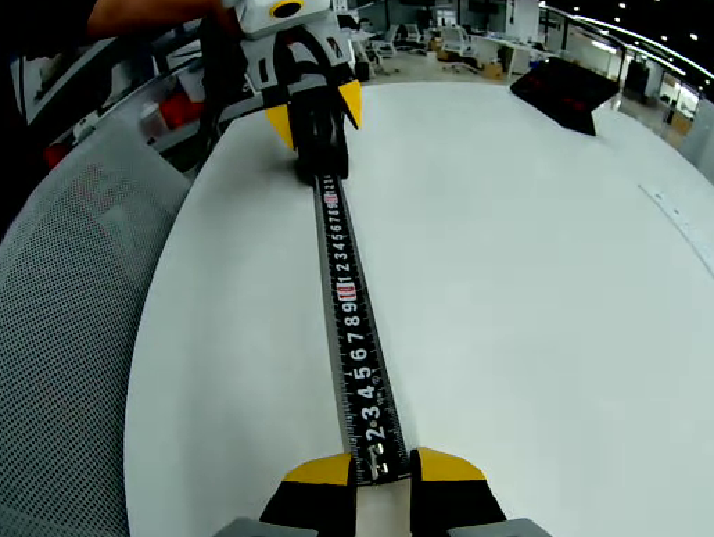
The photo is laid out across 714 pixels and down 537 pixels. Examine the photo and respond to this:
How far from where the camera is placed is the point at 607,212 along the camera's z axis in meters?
0.21

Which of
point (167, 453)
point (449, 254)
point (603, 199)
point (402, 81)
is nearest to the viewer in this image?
point (167, 453)

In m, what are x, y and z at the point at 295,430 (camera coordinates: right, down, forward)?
(-0.032, 0.079, 0.127)

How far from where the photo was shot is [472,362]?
0.14 meters

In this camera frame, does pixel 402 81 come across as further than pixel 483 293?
Yes

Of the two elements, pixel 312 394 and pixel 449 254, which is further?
pixel 449 254

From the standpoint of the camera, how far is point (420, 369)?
0.463 feet

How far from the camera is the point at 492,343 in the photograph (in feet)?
0.47

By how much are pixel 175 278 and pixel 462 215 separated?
0.24m

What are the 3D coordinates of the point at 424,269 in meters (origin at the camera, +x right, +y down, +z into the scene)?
(0.043, 0.001, 0.184)

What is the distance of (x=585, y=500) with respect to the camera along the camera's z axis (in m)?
0.08

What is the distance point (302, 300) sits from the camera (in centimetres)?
18.0

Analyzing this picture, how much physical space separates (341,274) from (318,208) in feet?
0.26

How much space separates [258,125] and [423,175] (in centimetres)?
33.1

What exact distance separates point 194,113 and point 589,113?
4.555 ft

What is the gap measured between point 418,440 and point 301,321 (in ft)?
0.31

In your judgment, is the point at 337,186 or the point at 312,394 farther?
the point at 337,186

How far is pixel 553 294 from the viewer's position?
16.0 cm

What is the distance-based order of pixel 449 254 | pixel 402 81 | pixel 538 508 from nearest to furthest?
pixel 538 508 < pixel 449 254 < pixel 402 81

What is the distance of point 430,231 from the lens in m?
0.21

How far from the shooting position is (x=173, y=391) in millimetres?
147

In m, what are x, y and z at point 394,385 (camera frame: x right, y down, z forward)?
(0.018, 0.058, 0.138)
